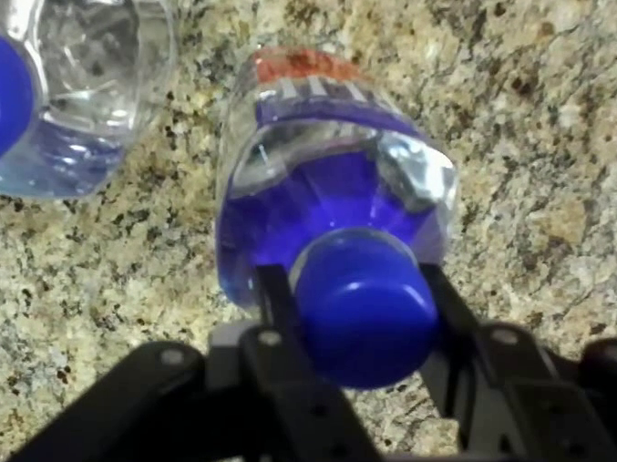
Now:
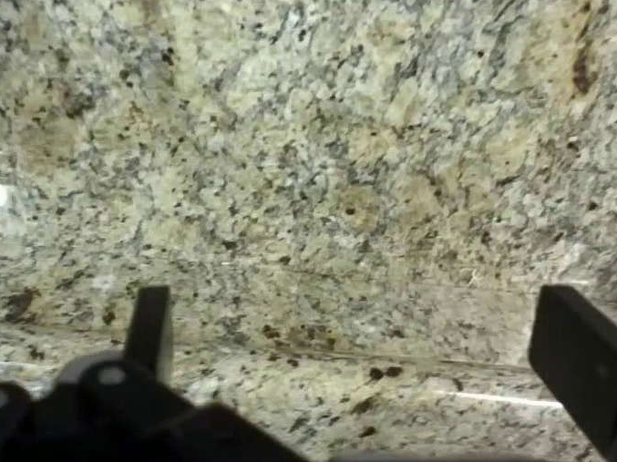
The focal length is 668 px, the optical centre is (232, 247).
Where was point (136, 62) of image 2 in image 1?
[28, 372]
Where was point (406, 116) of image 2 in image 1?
out of view
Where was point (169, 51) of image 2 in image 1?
[66, 369]
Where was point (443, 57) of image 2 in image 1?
hidden
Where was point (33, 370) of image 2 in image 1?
out of view
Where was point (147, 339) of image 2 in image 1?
on the gripper
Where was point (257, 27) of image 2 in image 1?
hidden
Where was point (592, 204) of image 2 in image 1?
out of view
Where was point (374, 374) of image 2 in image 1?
out of view
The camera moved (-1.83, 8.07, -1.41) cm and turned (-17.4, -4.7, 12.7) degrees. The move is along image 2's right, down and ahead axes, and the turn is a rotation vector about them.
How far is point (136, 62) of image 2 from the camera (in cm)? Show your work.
Match in image 1: (28, 372)
Lens distortion: small
Without the rotation = (28, 372) rotated by (17.4, 4.7, -12.7) degrees = (99, 203)
Shift in y = 203 − 62 = 141 px
Pixels from centre = 203 − 247 = -44 px
Depth = (focal length × move down − pixels from centre × move ahead) ÷ shift = (668 × 8.07 − (-44) × (-1.41)) ÷ 141 = (5390.76 − 62.04) ÷ 141 = 5328.72 ÷ 141 = 37.8 cm
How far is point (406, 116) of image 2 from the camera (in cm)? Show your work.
Match in image 1: out of view, so can't triangulate
Estimated depth ≈ 40.3 cm
